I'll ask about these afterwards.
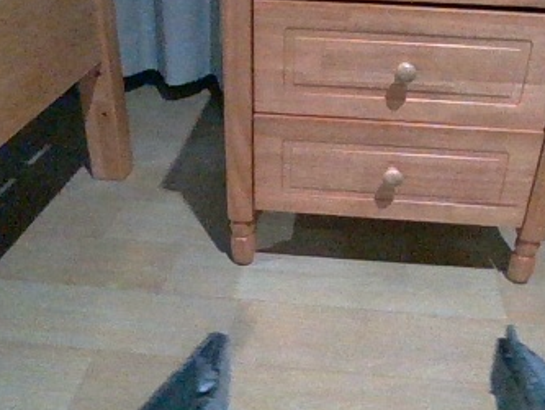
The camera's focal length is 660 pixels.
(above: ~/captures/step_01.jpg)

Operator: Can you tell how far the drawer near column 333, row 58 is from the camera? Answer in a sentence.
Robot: Seen from the camera, the drawer near column 333, row 58 lies at a depth of 80.3 cm.
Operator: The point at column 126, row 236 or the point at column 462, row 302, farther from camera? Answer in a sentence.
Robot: Checking the point at column 126, row 236 against the point at column 462, row 302, the farther from the camera turns out to be the point at column 126, row 236.
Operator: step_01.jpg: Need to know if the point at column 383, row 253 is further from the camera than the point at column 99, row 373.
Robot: Yes
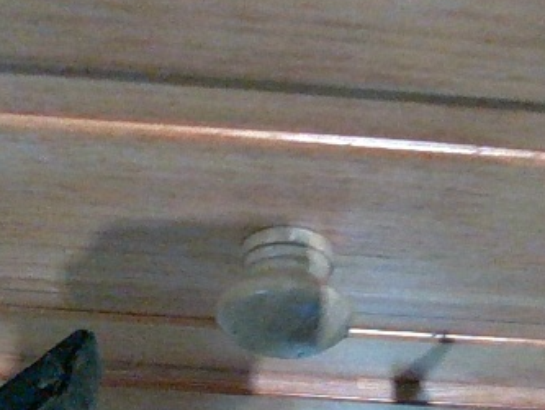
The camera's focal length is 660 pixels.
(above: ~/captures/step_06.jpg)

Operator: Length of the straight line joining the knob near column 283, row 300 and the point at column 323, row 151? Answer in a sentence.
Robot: A straight line from the knob near column 283, row 300 to the point at column 323, row 151 would be 2.5 cm long.
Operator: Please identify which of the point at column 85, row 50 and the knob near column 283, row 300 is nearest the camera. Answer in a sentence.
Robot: In this photo, of the point at column 85, row 50 and the knob near column 283, row 300, the one closer to the camera is the point at column 85, row 50.
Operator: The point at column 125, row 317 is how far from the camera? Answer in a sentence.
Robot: From the viewpoint of this photo, the point at column 125, row 317 is 13.1 cm away.
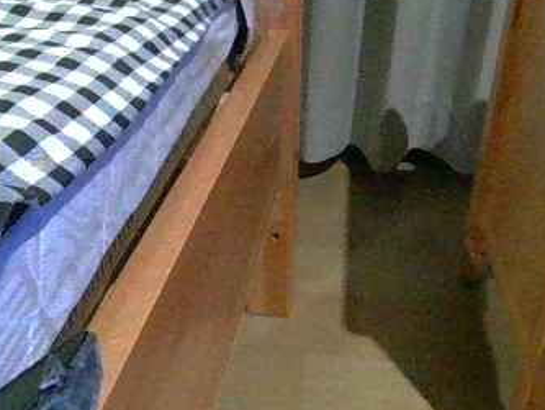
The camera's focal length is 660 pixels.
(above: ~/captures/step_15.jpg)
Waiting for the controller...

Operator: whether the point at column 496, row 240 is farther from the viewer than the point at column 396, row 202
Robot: No
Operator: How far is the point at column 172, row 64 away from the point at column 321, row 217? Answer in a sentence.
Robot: A string stretched from the point at column 172, row 64 to the point at column 321, row 217 would measure 74.6 cm.
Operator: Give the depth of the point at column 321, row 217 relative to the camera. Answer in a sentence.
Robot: The depth of the point at column 321, row 217 is 109.3 cm.
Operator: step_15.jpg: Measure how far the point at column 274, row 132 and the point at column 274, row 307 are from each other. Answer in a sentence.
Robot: The Euclidean distance from the point at column 274, row 132 to the point at column 274, row 307 measures 33.5 cm.
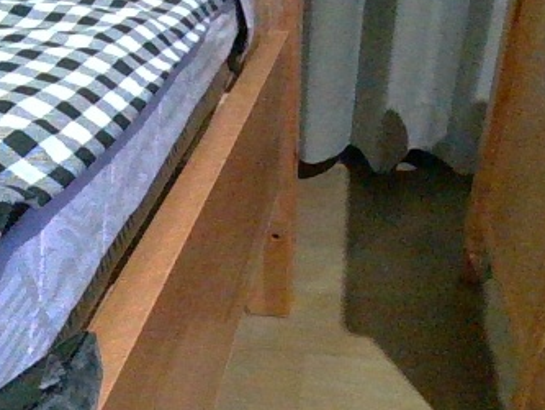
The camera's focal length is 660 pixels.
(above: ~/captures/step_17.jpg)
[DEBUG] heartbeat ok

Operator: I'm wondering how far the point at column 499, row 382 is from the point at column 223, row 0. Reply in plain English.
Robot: Straight-line distance, the point at column 223, row 0 to the point at column 499, row 382: 55.4 cm.
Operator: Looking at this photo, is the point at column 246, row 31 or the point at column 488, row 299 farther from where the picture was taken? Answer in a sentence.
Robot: Between the point at column 246, row 31 and the point at column 488, row 299, the one lying at greater depth is the point at column 488, row 299.
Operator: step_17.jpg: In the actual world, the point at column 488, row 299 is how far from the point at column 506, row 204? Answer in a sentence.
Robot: The Euclidean distance from the point at column 488, row 299 to the point at column 506, row 204 measures 25.0 cm.
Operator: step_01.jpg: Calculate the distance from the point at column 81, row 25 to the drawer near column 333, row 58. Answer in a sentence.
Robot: The Euclidean distance from the point at column 81, row 25 to the drawer near column 333, row 58 measures 38.8 cm.
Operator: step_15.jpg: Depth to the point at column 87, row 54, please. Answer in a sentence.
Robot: The distance between the lens and the point at column 87, row 54 is 31.6 cm.
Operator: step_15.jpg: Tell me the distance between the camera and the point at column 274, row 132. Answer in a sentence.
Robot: Looking through the camera, the point at column 274, row 132 is about 59.3 cm away.
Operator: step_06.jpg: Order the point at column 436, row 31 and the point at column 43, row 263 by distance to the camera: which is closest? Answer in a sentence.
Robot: In the comparison between the point at column 436, row 31 and the point at column 43, row 263, the closer to the camera is the point at column 436, row 31.
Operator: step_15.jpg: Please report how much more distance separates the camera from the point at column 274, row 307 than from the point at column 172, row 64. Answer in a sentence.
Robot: Measured from the camera, the point at column 274, row 307 sits behind the point at column 172, row 64 by 49.5 cm.
